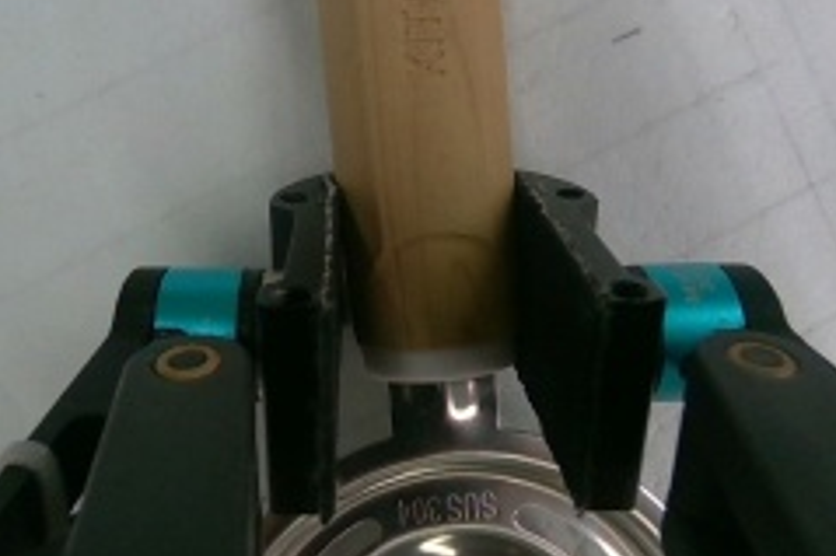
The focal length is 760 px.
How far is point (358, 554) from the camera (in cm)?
8.9
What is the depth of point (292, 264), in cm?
7.2
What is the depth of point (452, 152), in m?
0.083
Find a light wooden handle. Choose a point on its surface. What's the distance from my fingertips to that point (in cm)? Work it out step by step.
Where the fingertips would meet: pixel (405, 253), depth ≈ 11.2 cm
Light wooden handle: pixel (411, 15), depth ≈ 8.4 cm
Forward = object depth - fingertip depth = 8.4 - 11.2 = -2.8 cm
Right of the fingertips ≈ -0.2 cm
Down from the fingertips ≈ -2.8 cm
Total distance = √(forward² + right² + down²) = √((-2.8)² + (-0.2)² + (-2.8)²) = 4.0 cm
